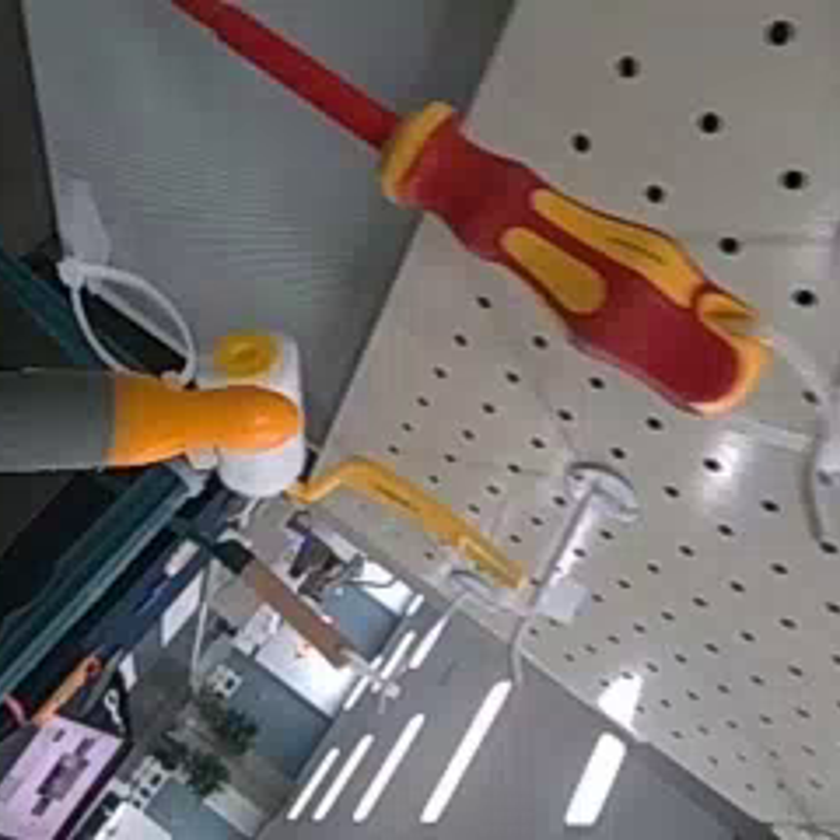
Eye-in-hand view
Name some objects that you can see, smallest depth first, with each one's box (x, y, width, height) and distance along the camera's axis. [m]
- red and yellow screwdriver: [172, 0, 594, 416], 0.165 m
- white plastic hook: [511, 462, 129, 220], 0.359 m

